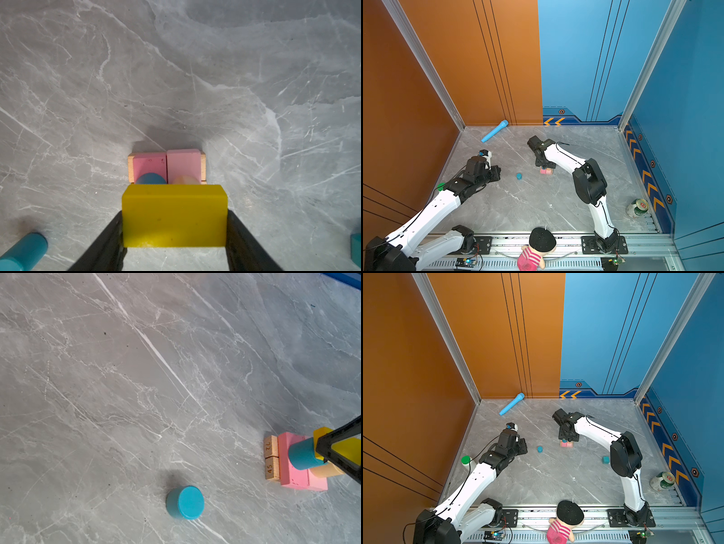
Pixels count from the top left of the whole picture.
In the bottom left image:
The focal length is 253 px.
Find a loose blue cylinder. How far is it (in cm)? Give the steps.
Location: (184, 502)
Edges: (165, 502), (204, 502)
Apparent size = 204 - 165 = 39 px
Physical size ~ 3.9 cm
Depth = focal length * physical size / apparent size = 253 * 3.9 / 39 = 25.3 cm
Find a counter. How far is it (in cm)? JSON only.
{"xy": [47, 365], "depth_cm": 25.7}
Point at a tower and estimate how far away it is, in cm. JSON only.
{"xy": [299, 472], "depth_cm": 29.4}
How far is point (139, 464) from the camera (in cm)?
26.1
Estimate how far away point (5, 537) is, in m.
0.204
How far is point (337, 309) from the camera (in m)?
0.494
